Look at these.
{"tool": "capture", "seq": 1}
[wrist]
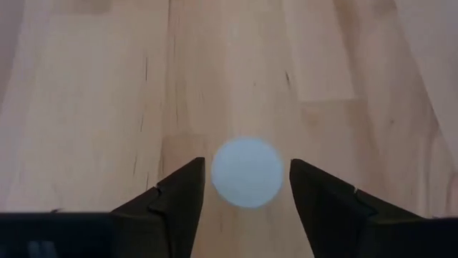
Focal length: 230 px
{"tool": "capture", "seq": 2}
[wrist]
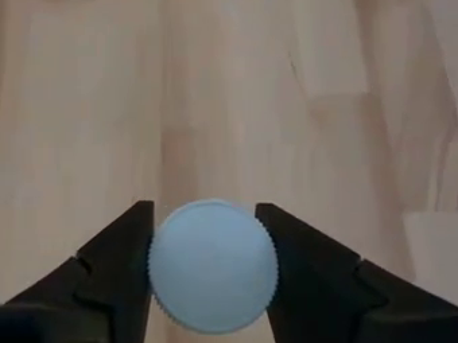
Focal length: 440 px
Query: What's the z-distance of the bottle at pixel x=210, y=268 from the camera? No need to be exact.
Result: About 84 mm from the camera.
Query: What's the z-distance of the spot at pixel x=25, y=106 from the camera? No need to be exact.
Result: 259 mm.
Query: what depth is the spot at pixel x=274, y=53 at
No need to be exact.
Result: About 288 mm from the camera.
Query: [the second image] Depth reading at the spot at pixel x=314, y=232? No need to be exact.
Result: Looks like 91 mm.
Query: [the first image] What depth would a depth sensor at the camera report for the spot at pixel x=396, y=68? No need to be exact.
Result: Approximately 166 mm.
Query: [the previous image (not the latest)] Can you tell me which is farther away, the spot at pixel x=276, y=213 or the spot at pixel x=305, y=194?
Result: The spot at pixel x=276, y=213 is deeper.
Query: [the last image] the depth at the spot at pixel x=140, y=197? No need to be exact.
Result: Maybe 251 mm.
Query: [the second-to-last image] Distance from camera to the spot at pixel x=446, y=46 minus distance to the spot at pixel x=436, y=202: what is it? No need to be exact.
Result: 36 mm behind.
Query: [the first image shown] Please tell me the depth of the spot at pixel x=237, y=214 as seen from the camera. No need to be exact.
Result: Depth: 131 mm.
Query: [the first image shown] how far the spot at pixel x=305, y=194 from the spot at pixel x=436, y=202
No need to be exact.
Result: Straight line: 106 mm.
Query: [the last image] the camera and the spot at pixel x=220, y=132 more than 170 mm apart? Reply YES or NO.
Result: YES
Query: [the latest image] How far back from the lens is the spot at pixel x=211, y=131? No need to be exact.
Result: That's 267 mm.
